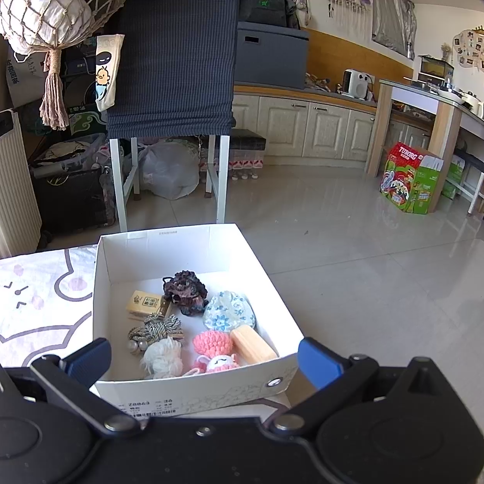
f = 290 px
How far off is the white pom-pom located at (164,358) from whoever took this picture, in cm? 39.8 cm
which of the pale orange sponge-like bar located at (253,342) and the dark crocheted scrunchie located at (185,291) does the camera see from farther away the dark crocheted scrunchie
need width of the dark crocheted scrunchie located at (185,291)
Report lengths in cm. 7.7 cm
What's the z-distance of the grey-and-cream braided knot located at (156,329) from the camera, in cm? 44.6 cm
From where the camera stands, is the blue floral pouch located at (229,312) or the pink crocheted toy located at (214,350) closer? the pink crocheted toy
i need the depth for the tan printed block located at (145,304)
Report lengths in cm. 49.8 cm
